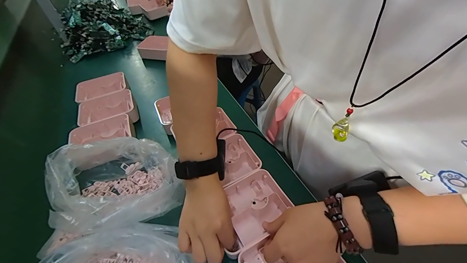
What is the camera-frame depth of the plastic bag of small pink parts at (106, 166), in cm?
37.4
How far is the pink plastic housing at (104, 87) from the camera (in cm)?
58.7
